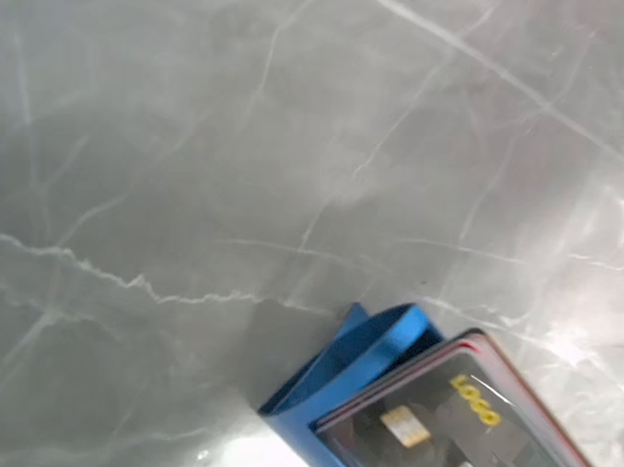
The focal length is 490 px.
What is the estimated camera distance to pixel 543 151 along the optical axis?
0.627 feet

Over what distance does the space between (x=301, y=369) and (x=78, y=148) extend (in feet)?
0.274

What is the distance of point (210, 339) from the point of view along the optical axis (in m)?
0.150

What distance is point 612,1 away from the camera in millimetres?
214

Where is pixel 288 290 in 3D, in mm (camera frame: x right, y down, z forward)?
(-6, 17, 158)

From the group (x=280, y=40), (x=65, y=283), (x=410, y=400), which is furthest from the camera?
(x=280, y=40)

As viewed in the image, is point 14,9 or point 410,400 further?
point 14,9

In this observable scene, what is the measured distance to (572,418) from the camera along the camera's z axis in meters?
0.177

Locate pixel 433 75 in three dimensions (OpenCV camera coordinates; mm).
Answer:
(47, -56, 181)

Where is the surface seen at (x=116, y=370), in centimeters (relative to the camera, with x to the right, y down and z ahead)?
(-4.9, 3.4, 14.4)

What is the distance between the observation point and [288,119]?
0.165 meters

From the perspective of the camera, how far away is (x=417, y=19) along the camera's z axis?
18.2 cm

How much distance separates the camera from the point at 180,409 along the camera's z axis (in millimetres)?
146

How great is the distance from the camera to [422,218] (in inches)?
6.78

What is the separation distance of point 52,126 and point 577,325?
0.189 meters

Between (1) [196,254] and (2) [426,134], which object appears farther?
(2) [426,134]

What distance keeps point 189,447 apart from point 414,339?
0.069 m

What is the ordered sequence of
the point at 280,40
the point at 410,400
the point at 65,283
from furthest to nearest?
the point at 280,40, the point at 65,283, the point at 410,400

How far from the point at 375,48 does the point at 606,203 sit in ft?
0.398

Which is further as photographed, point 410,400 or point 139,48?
point 139,48

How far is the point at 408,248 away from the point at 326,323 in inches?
1.49

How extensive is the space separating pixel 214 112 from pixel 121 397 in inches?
3.11

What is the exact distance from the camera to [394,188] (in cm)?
17.1
